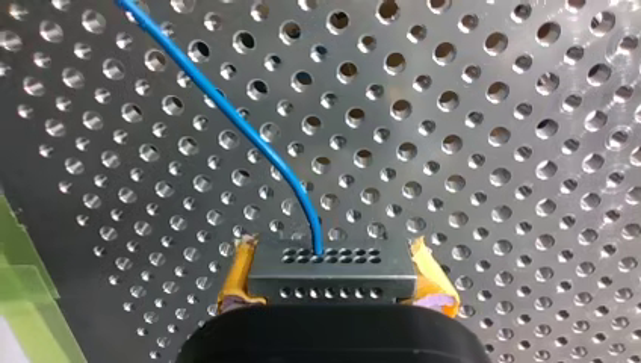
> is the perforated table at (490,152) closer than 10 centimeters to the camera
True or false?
false
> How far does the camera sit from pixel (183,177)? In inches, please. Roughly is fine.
Looks like 9 inches.
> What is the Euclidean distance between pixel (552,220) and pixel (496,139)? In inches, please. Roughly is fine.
It comes to 2 inches.
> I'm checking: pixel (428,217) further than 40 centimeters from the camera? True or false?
false
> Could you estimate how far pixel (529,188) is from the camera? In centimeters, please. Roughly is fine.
I'd say 21 centimeters.
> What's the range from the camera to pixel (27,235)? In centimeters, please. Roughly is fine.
Approximately 25 centimeters.
